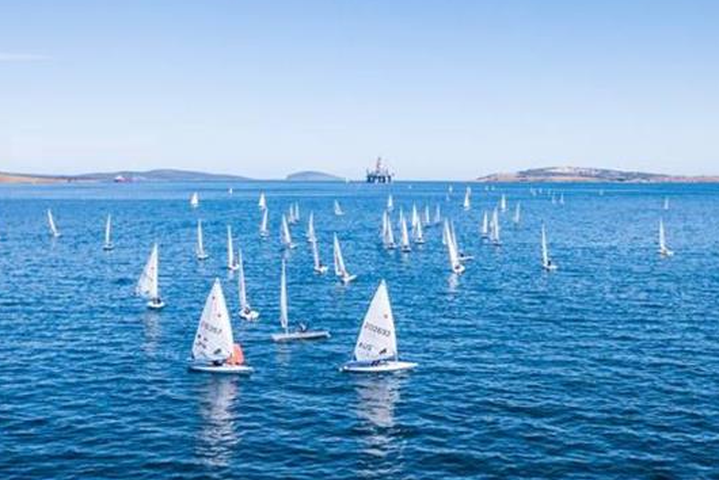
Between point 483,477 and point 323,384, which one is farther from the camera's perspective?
point 323,384

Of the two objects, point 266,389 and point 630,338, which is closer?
point 266,389

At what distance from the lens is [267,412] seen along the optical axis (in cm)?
5422

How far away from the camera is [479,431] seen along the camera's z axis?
163 feet

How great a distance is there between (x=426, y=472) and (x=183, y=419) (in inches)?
738

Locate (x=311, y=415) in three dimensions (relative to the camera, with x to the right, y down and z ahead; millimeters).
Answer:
(-3372, 12519, 53352)

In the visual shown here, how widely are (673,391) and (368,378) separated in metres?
24.5

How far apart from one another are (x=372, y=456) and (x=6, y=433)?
2447 cm

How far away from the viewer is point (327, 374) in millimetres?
63534

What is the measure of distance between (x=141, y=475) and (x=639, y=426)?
32156mm

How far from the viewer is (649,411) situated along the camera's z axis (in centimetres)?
5272

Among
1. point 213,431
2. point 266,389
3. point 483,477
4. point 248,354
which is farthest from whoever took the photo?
point 248,354

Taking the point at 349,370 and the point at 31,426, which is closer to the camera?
the point at 31,426

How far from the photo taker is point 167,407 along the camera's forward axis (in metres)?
55.3

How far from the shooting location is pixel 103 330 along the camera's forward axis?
3200 inches

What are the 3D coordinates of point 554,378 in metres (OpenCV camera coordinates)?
(16.37, 11.67, 61.31)

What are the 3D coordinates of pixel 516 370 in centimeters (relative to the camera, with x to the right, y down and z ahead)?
(1372, 1143, 6392)

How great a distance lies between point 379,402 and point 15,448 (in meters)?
24.4

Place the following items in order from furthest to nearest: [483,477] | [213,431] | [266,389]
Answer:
[266,389]
[213,431]
[483,477]

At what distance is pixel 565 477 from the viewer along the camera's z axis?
42342 millimetres

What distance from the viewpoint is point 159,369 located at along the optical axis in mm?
65665

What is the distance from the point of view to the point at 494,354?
228 feet

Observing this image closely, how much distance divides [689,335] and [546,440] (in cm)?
3587
